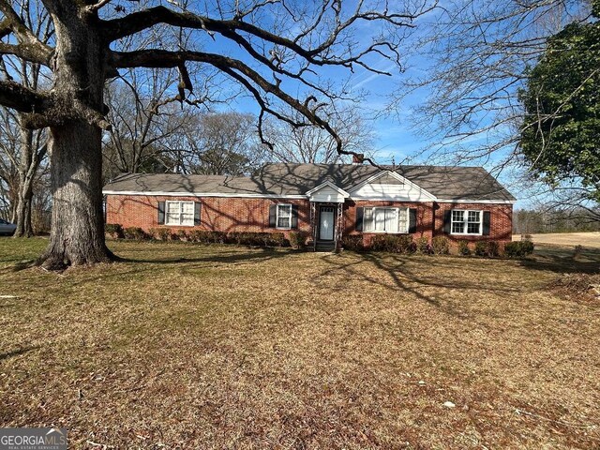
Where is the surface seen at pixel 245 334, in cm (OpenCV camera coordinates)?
(-75, 150, 467)

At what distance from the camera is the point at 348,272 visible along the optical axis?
1003 centimetres

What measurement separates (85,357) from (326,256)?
10757 mm

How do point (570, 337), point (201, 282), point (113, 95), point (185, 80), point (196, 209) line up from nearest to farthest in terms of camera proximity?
point (570, 337), point (201, 282), point (185, 80), point (196, 209), point (113, 95)

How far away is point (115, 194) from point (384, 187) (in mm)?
15632

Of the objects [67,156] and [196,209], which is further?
[196,209]

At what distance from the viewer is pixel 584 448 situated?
2.52 metres

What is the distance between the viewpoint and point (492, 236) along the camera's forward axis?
1717 cm

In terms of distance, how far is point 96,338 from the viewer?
4312 millimetres

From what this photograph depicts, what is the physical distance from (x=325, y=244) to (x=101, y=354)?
14873 mm

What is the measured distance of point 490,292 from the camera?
7.77m

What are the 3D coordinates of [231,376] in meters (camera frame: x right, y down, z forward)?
(-0.70, 1.53, 3.44)

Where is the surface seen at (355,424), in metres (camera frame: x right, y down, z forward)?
(0.44, 1.59, 2.71)

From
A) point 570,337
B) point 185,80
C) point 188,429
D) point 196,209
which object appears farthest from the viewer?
point 196,209

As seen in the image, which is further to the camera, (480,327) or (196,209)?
(196,209)

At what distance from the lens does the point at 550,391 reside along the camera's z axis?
3.38 meters

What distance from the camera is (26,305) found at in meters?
5.56

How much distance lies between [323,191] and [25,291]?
13.4m

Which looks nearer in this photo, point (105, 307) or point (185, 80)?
point (105, 307)

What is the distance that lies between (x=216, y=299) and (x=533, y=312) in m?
5.88

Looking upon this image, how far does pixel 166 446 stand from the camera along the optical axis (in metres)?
2.37

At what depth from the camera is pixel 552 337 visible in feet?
16.2

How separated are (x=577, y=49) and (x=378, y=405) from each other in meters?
8.49
